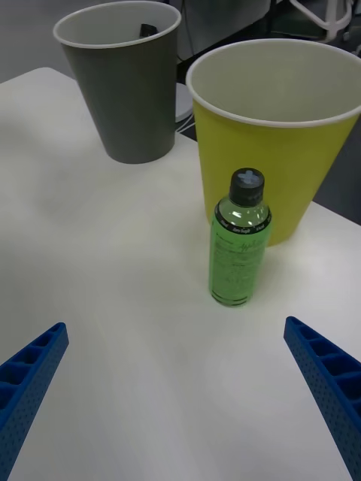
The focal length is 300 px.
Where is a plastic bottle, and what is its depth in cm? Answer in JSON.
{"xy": [240, 240], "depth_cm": 28.8}
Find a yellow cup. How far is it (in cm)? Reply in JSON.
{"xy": [271, 135], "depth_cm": 28.5}
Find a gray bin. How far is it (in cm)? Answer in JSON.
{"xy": [127, 90], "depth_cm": 47.8}
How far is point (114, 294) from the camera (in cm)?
43.2
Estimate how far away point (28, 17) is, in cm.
153.8
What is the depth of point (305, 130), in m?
0.28
